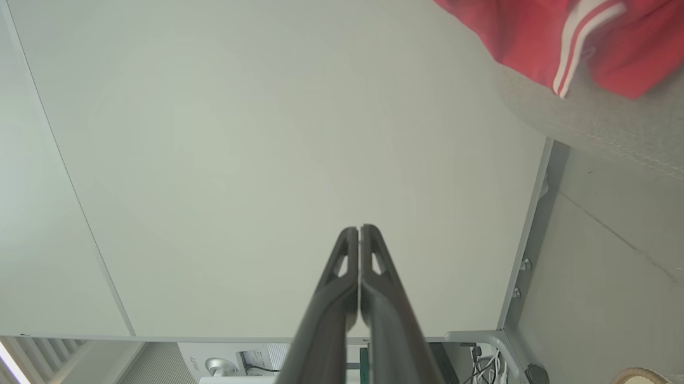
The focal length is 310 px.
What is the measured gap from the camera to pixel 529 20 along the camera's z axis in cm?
19.7

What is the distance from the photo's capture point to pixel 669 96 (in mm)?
161

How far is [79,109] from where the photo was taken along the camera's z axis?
0.730 meters

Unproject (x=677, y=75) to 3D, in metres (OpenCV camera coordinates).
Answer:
(0.179, -0.063, 0.154)

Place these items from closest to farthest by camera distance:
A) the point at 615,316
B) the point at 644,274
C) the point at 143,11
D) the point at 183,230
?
the point at 644,274, the point at 615,316, the point at 143,11, the point at 183,230

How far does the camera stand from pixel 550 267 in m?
0.809

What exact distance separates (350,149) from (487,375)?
1059mm

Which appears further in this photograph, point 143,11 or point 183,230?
point 183,230

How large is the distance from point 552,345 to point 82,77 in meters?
1.312

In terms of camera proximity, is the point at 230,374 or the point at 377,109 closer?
the point at 377,109

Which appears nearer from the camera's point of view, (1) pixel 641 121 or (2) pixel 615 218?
(1) pixel 641 121

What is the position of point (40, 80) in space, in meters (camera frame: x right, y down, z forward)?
(-0.664, -0.247, 0.708)

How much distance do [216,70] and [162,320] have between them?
767 mm

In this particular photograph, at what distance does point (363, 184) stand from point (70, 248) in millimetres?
829

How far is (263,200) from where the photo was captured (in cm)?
80.4

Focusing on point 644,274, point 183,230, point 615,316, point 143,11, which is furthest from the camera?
point 183,230

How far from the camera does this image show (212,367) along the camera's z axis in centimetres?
126.4

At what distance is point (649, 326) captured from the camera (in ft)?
1.652

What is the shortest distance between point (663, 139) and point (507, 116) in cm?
57.8

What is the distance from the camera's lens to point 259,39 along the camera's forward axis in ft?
2.195

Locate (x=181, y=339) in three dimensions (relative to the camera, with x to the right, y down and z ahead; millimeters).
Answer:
(-511, 471, 992)

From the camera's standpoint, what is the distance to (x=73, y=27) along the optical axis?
0.668m

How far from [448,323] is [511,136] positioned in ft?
1.938
